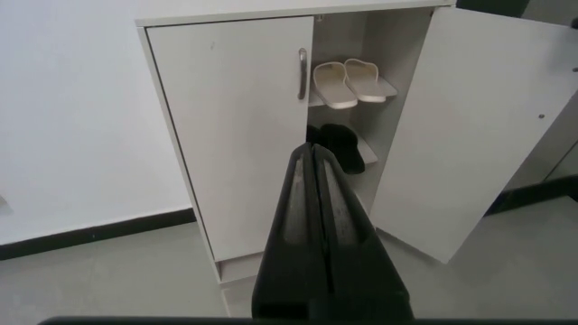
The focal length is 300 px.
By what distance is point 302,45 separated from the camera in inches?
20.63

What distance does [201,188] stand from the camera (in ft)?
2.22

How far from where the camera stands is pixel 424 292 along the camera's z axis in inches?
39.69

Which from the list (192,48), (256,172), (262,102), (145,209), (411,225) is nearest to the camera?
(192,48)

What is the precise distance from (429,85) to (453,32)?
4.50 inches

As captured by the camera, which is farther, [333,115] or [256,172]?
[333,115]

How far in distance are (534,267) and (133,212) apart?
59.63 inches

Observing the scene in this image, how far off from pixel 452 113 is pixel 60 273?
51.70 inches

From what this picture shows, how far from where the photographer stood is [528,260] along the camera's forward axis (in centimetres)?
111.4

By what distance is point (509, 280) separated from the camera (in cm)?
105.7

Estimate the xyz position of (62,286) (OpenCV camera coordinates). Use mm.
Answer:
(-757, 408, 986)

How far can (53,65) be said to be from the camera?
0.72m

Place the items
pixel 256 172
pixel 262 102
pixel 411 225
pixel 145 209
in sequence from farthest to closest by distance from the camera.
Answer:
pixel 145 209 → pixel 411 225 → pixel 256 172 → pixel 262 102

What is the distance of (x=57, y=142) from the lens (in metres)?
0.83

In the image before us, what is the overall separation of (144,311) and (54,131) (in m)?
0.59

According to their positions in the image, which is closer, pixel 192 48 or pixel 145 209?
pixel 192 48

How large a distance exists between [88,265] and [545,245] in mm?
1751

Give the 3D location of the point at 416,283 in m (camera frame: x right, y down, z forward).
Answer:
(0.461, 0.414, 1.031)

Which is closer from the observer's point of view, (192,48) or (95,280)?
(192,48)

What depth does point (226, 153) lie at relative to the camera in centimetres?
63.2

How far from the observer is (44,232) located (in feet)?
3.36

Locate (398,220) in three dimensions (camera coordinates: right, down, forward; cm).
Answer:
(35.4, 17.2, 92.3)

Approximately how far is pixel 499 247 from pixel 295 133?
1.04 meters
